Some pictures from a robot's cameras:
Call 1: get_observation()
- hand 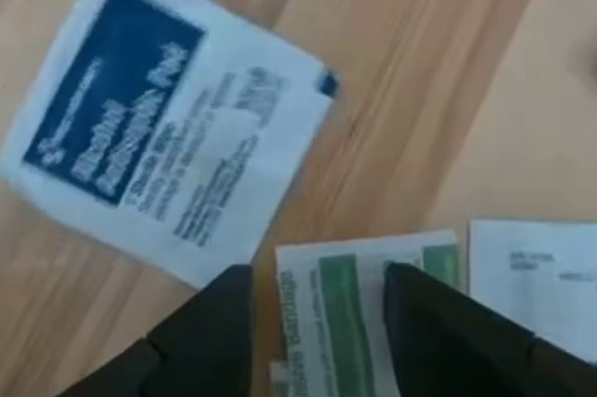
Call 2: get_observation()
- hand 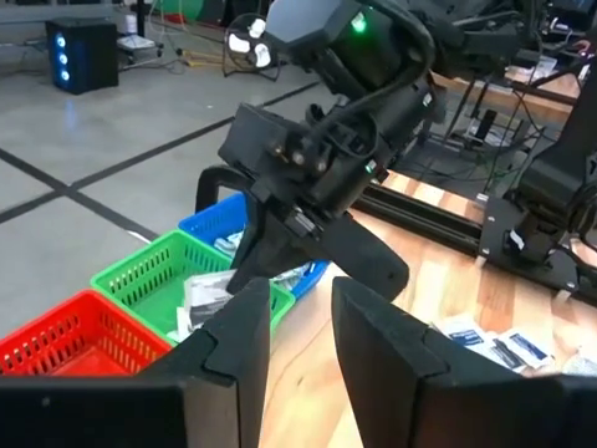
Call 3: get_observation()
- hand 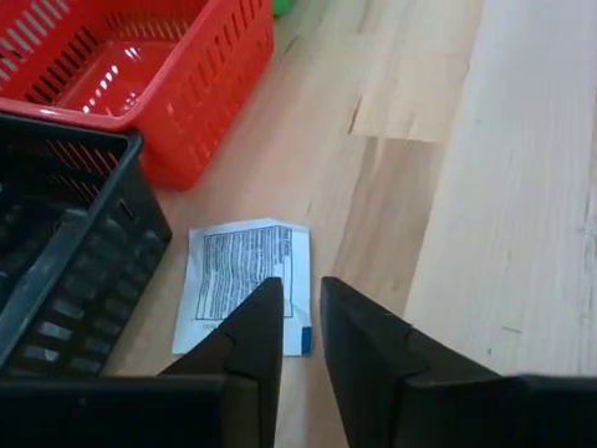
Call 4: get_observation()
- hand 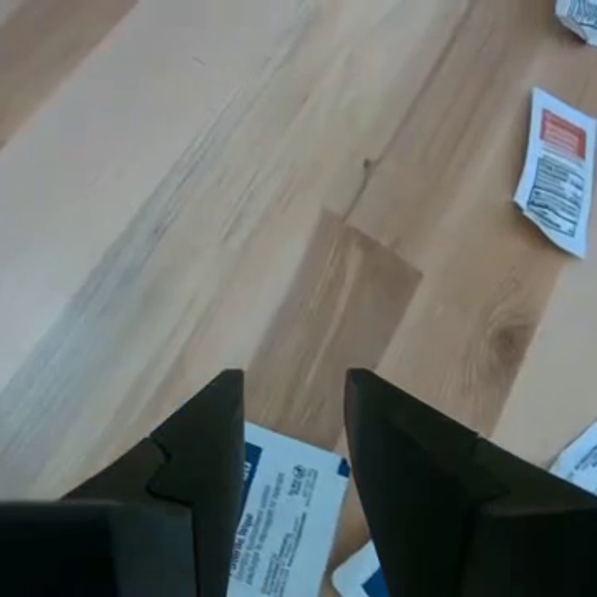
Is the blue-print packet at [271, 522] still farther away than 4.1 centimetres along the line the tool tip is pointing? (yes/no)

no

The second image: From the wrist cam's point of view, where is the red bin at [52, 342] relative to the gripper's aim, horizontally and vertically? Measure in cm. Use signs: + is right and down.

(-18.3, 14.2)

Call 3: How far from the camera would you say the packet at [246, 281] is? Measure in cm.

14.8

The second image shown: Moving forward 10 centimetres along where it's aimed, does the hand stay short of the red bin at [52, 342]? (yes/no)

yes

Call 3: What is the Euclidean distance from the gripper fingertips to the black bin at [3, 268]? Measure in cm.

15.7

